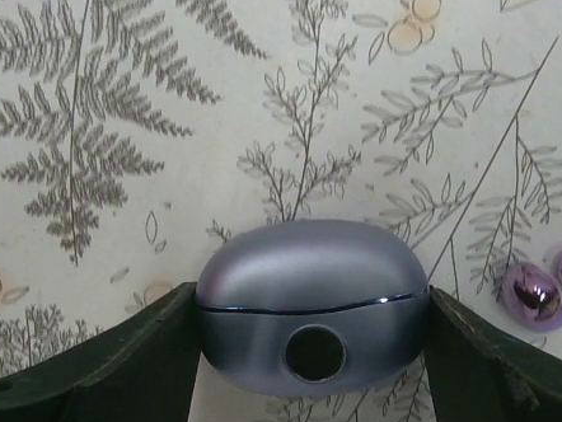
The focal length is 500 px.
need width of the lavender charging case 59mm
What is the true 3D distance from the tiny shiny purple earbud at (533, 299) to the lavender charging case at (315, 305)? 62mm
